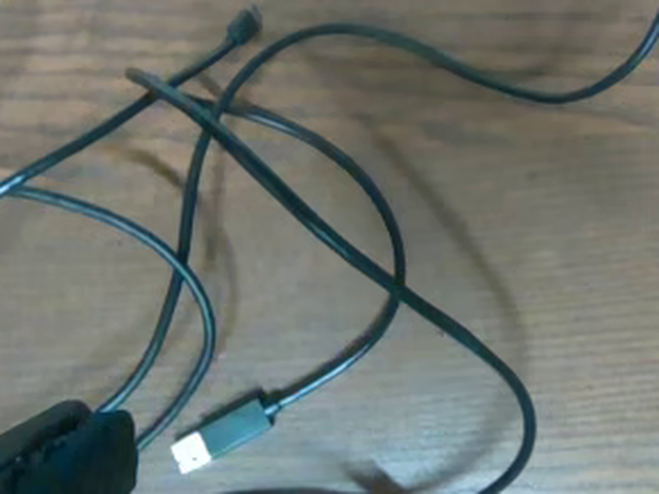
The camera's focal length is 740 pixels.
**Give the depth of the surface at [567, 411] relative to the camera.**
about 12.0 inches

**Along the viewing direction, how far away is the surface at [19, 361]?**
about 13.1 inches

**Roughly how far is the surface at [19, 361] from the surface at [200, 121] in the actual scene?**
about 4.9 inches

**How far is the surface at [567, 411] away from the surface at [195, 492]?**
about 6.1 inches

**Work out how far the surface at [483, 440] is from the camera's viewpoint.**
about 12.1 inches

**how far apart the surface at [483, 440] and the surface at [614, 406]**
about 2.3 inches

**Depth estimate for the surface at [365, 379], please.**
about 12.4 inches

